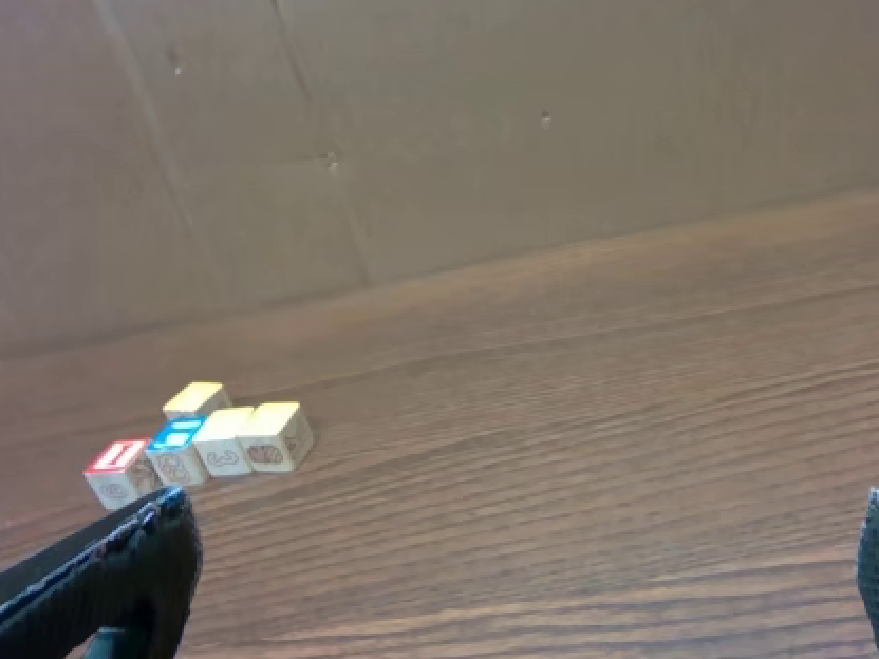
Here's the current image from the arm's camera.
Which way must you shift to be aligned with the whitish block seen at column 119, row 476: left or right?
Left, judging by the image.
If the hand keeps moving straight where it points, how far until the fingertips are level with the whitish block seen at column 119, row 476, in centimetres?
Roughly 24.8 centimetres.
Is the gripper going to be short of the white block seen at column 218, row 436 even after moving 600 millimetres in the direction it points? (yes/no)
No
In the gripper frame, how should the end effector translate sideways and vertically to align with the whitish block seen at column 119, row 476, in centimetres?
The gripper should go 24.5 centimetres left and 20.8 centimetres down.
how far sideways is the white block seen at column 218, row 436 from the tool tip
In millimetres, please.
Just about 188 millimetres left.
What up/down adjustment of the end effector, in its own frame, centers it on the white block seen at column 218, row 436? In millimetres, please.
The up/down offset of the white block seen at column 218, row 436 from the tool axis, in the gripper's own frame, is 190 millimetres down.
